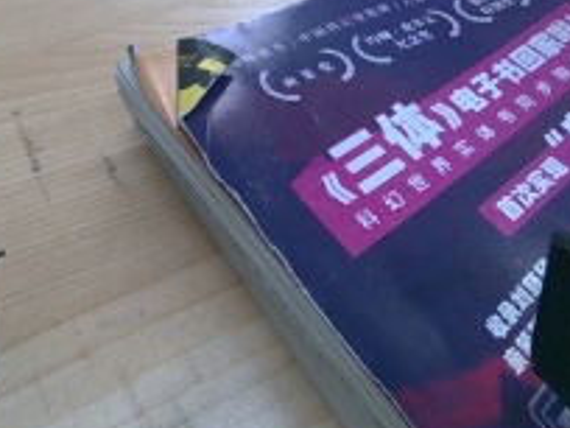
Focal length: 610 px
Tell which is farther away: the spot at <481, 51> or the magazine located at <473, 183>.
the spot at <481, 51>
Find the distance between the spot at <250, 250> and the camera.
14.2 centimetres
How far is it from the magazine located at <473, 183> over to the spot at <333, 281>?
5.0 centimetres
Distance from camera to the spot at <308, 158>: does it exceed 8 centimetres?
yes
